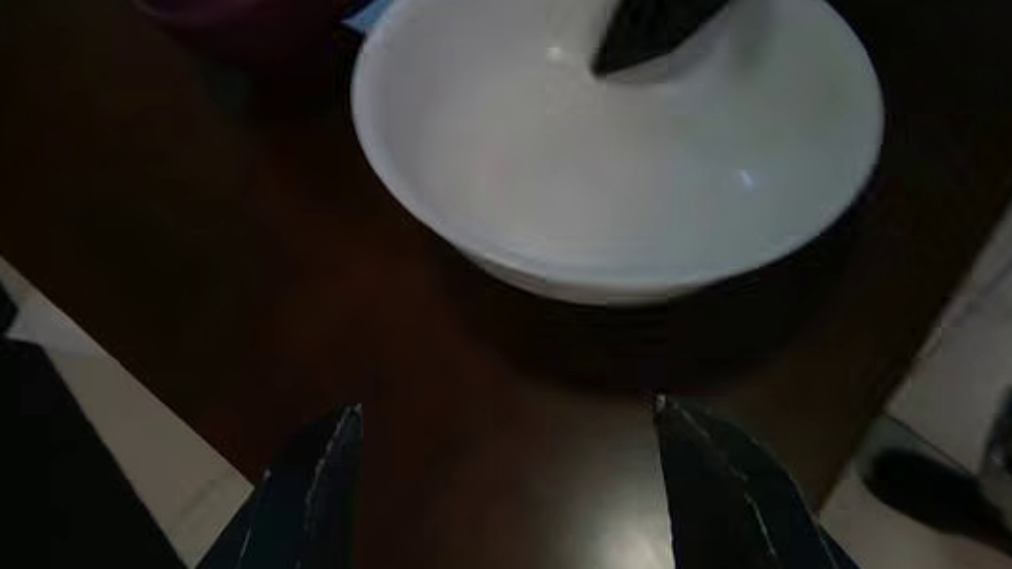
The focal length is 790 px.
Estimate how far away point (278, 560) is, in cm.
7.6
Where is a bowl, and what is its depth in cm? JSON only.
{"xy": [649, 183], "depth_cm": 26.7}
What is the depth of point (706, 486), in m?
0.092
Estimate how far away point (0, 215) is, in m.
0.362
